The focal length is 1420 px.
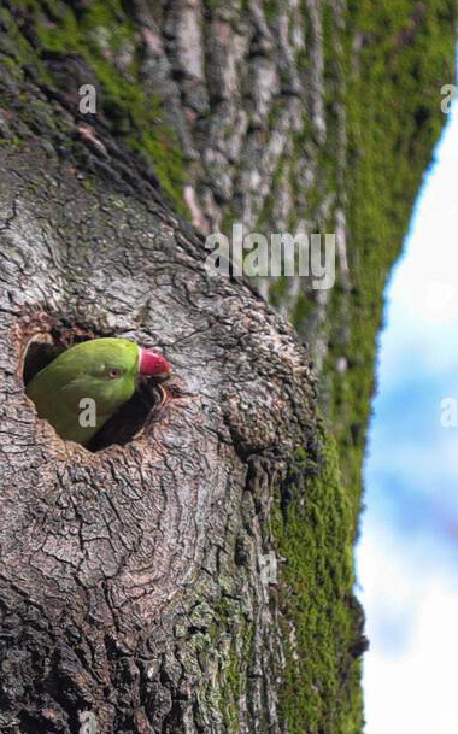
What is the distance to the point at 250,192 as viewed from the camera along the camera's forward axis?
3564 millimetres

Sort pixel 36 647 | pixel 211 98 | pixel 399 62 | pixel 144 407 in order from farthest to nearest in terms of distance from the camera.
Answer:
pixel 399 62 → pixel 211 98 → pixel 144 407 → pixel 36 647

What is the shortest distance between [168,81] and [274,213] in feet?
1.42

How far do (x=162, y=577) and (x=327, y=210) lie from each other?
64.9 inches

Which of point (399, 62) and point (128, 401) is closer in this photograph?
point (128, 401)

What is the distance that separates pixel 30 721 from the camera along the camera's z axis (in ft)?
7.23

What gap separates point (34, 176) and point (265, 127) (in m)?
0.96

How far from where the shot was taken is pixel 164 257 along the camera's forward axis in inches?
112

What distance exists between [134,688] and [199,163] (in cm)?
156

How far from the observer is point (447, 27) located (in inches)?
173

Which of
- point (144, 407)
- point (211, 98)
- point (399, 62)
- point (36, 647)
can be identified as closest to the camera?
point (36, 647)

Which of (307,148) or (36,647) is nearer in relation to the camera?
(36,647)

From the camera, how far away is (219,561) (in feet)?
8.13

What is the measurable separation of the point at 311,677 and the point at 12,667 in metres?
0.71

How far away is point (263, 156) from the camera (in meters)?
3.61

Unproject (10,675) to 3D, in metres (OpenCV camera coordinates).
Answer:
(-0.33, 0.47, 2.21)

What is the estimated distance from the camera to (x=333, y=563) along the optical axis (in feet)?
9.45

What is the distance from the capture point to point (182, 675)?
2344 mm

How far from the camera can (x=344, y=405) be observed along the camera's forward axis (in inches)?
148

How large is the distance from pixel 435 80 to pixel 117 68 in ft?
4.28

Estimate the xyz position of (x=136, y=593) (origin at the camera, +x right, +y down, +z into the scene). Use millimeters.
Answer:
(-150, 369, 2347)

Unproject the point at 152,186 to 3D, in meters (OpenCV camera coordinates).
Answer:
(-0.16, -0.39, 3.06)

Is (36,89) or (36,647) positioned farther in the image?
(36,89)
